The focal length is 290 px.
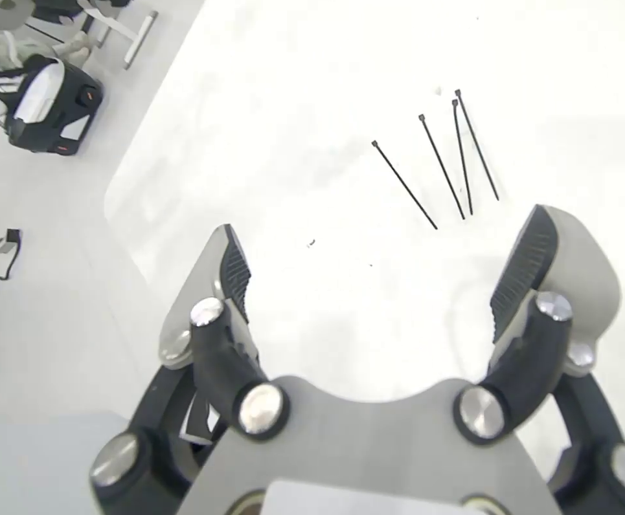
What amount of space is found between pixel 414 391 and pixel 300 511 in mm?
228

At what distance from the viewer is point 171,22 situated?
6.542ft

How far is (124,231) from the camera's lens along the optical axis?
0.557 m

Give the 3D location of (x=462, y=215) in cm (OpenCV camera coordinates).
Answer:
(12.9, -3.5, 22.6)

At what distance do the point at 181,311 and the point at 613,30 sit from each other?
336 millimetres

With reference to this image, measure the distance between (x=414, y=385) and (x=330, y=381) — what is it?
0.273ft

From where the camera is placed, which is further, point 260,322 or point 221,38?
point 221,38

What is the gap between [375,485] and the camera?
0.183 feet

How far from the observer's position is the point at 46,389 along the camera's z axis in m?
2.377

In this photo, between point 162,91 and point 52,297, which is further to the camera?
point 52,297

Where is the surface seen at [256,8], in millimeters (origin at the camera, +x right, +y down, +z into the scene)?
(-90, -395, 422)

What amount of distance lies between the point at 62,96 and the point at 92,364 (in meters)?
1.875

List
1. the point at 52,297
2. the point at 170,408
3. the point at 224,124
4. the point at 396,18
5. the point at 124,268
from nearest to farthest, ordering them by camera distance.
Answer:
the point at 170,408 → the point at 396,18 → the point at 224,124 → the point at 124,268 → the point at 52,297

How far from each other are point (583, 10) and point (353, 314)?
33.7 cm

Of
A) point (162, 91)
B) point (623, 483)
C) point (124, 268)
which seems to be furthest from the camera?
point (124, 268)

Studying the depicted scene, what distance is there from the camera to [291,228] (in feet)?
1.131

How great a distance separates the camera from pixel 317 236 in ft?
1.056

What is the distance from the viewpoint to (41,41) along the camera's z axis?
270.2 cm

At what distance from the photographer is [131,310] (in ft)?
6.484

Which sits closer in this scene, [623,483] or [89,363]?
[623,483]

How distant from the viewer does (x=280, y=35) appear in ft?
1.260

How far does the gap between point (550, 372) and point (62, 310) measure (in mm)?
2899

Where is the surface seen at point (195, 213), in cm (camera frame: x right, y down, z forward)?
(-16.1, -6.8, 45.4)
